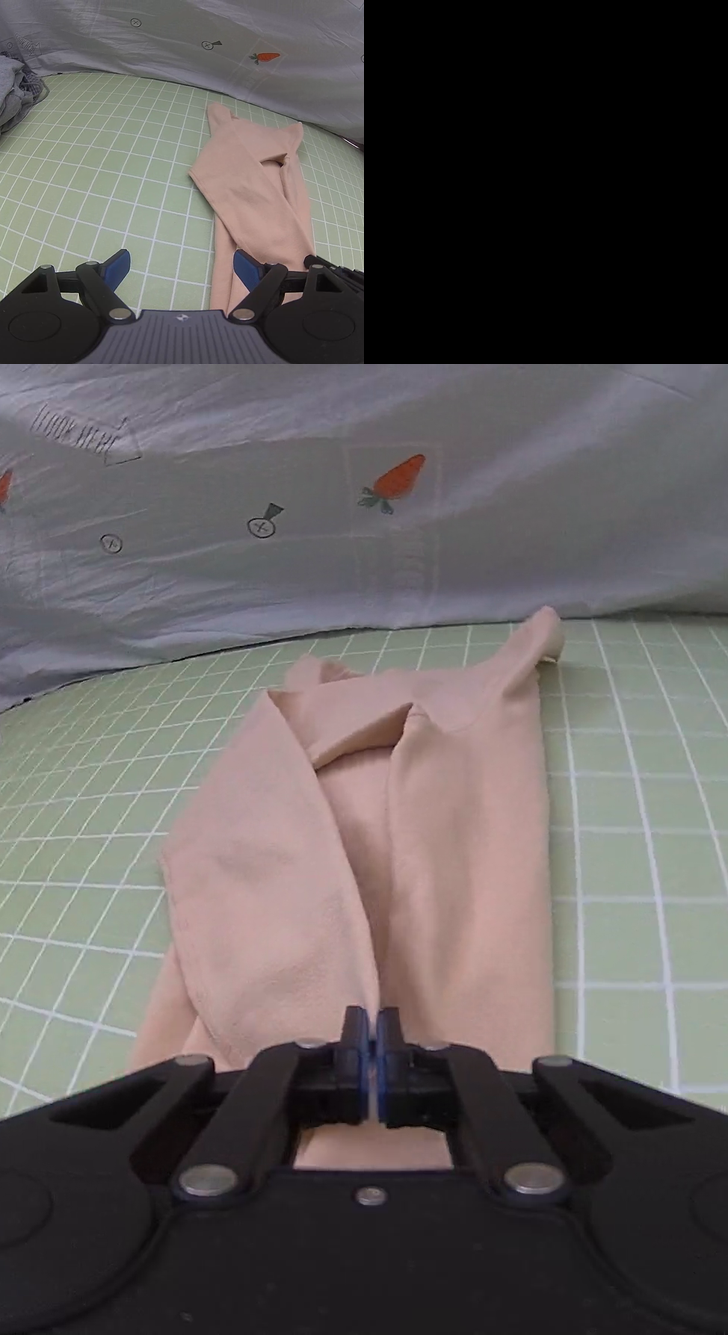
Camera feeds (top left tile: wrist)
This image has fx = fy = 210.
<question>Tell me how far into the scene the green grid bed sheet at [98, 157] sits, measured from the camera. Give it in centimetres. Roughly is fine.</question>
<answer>34 centimetres</answer>
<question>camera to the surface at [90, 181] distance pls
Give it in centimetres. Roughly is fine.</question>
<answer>31 centimetres</answer>
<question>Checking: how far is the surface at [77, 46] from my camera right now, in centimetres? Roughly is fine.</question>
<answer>47 centimetres</answer>
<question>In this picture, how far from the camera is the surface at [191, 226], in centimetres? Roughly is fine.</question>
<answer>29 centimetres</answer>
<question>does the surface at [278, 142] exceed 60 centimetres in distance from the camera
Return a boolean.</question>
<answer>False</answer>
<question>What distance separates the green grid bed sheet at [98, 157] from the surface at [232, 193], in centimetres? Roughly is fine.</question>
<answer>23 centimetres</answer>
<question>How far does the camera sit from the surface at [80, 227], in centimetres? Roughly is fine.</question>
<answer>26 centimetres</answer>
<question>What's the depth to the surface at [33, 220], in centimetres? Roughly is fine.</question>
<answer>25 centimetres</answer>
